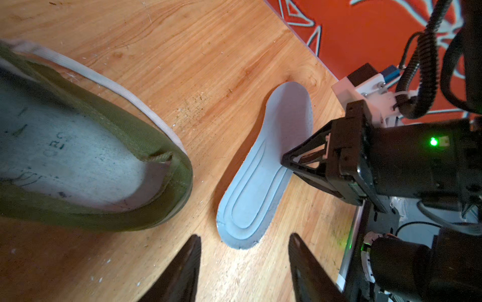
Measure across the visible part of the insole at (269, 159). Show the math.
Real span: about 24.9 cm
Opposite edges: (229, 246), (304, 87)
Span in pixels = sqrt((304 - 229)^2 + (246 - 87)^2) = 176 px
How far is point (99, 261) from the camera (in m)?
0.140
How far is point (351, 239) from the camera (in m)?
0.249
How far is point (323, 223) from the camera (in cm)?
23.9
